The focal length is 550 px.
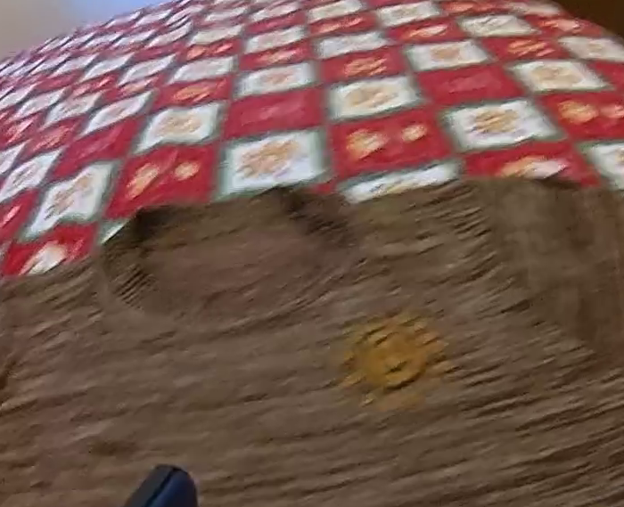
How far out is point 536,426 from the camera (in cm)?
21.0

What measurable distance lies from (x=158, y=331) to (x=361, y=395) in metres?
0.127

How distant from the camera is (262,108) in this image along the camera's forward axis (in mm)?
555

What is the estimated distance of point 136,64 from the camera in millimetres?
826

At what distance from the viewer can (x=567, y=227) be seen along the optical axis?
30.0 cm

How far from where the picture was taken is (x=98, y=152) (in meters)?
0.544

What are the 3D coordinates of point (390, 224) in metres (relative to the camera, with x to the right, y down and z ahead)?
(0.049, -0.018, 0.341)

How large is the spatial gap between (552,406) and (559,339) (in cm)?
3.8

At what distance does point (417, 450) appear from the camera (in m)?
0.219

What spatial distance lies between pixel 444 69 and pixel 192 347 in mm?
427

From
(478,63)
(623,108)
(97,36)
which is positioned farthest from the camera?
(97,36)

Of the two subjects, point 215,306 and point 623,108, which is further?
point 623,108

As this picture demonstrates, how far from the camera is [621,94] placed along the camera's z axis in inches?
18.73

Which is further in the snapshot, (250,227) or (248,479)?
(250,227)

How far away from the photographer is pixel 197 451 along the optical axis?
241mm

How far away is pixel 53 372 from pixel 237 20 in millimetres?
803

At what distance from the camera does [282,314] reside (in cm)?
29.9

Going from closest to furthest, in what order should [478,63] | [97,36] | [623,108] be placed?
[623,108], [478,63], [97,36]

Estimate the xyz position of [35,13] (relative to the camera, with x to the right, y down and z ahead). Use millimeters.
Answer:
(-1242, -1050, 1996)

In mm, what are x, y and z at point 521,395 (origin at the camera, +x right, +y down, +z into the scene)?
(91, 62, 222)

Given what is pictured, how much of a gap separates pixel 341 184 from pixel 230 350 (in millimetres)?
176

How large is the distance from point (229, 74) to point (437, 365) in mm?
533

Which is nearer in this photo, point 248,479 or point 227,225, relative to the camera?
point 248,479
